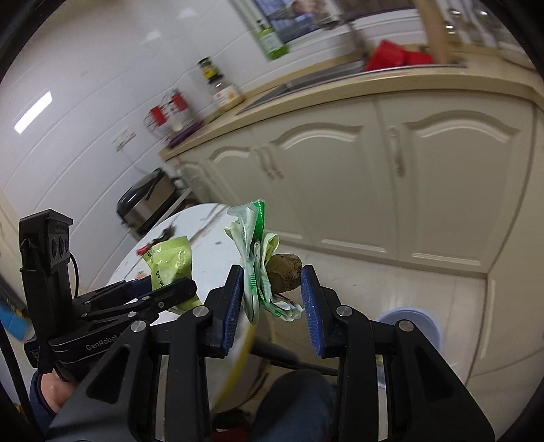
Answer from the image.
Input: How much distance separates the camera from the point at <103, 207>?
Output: About 97.5cm
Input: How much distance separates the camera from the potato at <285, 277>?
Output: About 12.8cm
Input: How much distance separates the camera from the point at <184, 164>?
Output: About 112.9cm
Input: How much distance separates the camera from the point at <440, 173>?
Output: About 39.7cm
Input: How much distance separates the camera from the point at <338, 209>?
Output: About 74.1cm
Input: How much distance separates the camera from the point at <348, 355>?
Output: About 5.4cm
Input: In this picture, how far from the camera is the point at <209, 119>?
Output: About 122.9cm
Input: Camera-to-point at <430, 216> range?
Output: About 51.0cm
